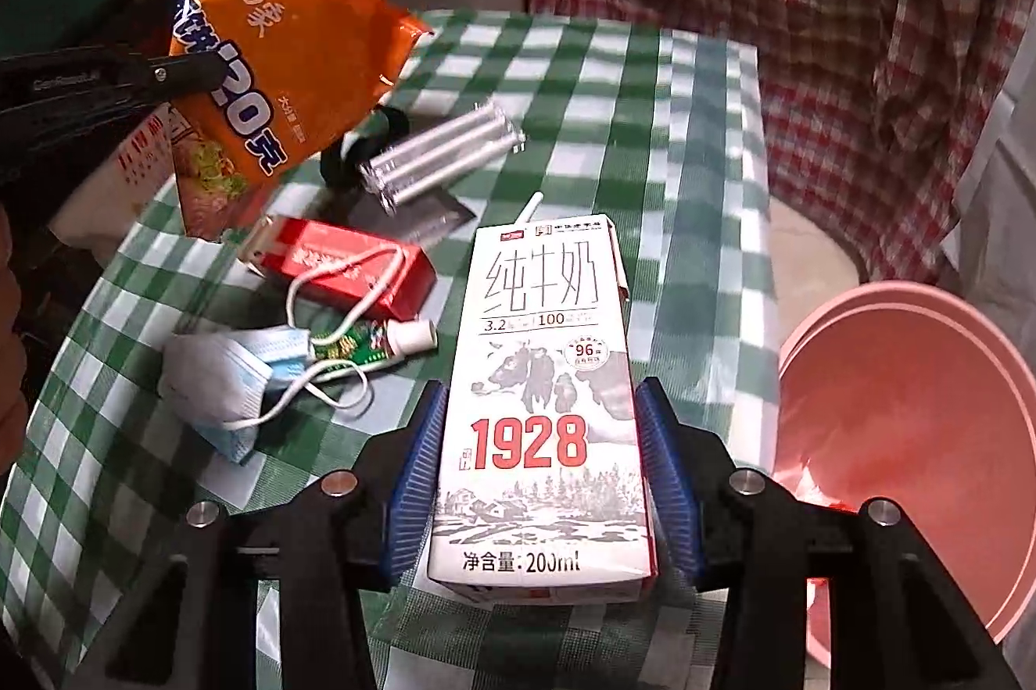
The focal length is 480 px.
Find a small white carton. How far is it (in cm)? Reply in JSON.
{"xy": [539, 513], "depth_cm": 9.0}
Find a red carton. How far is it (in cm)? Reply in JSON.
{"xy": [283, 245], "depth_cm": 23.1}
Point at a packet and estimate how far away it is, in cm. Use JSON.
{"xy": [309, 41], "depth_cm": 19.7}
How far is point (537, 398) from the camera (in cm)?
11.1
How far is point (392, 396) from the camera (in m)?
0.20
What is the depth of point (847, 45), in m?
0.45
